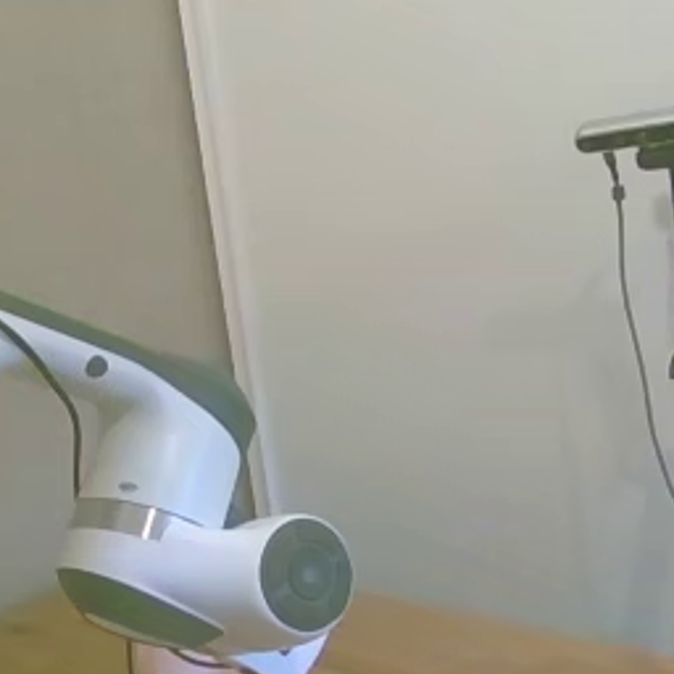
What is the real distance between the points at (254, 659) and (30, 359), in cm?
28.6
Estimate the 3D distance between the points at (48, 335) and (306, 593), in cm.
21.2
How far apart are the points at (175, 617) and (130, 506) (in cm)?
7.2
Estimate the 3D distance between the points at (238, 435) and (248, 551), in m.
0.09
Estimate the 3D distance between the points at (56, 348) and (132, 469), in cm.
9.1
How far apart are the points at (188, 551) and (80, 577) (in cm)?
6.7
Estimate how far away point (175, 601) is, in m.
0.62
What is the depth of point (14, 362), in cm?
57.3
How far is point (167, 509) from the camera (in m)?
0.63
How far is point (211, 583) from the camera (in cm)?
61.3
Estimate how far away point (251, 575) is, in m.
0.61
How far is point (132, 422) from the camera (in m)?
0.65
